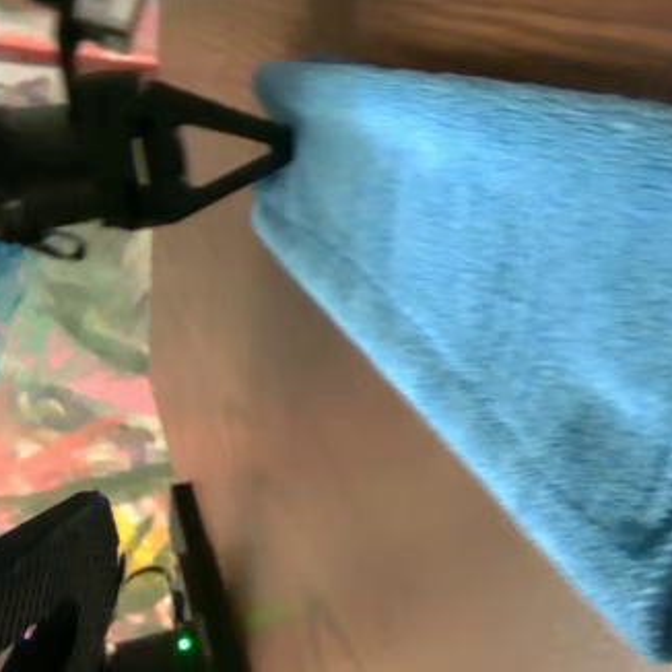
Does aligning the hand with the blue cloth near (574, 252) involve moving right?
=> yes
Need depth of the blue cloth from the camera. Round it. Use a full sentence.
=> The distance between the lens and the blue cloth is 0.15 metres.
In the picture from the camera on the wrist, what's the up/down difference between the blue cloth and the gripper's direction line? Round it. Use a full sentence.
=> For the arm to point straight at the blue cloth, its up/down shift in the gripper's own frame is 0.02 metres up.
